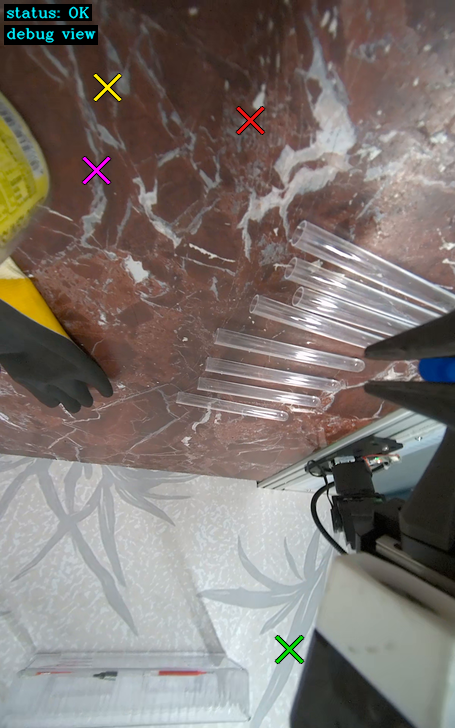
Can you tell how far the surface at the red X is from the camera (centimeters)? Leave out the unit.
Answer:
12.6
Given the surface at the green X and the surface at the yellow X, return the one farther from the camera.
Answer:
surface at the green X
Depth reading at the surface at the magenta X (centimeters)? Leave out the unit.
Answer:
14.4
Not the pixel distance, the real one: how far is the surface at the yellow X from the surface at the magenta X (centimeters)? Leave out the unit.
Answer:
3.6
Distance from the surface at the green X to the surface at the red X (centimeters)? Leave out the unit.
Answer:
87.1
